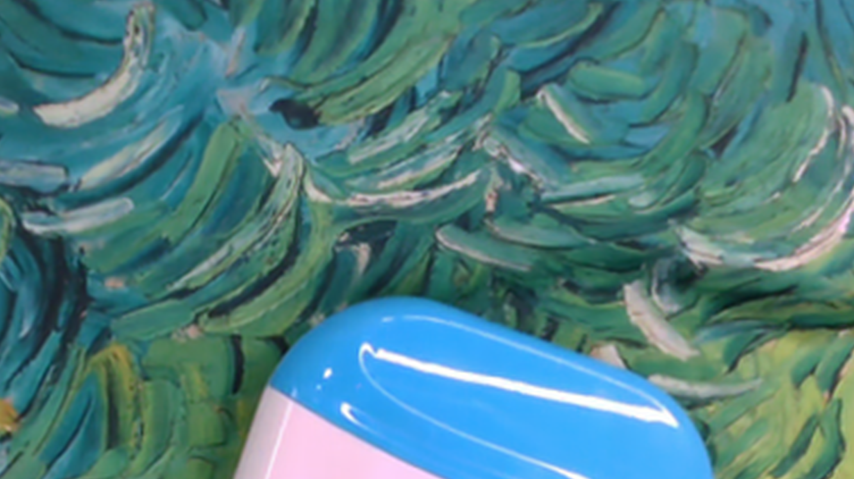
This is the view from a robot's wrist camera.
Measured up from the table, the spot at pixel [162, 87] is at 0 mm.
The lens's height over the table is 324 mm.
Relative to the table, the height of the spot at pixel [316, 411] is 23 mm.
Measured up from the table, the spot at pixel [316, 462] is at 25 mm.
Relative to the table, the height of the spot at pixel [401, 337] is 20 mm.
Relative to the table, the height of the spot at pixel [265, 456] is 20 mm.
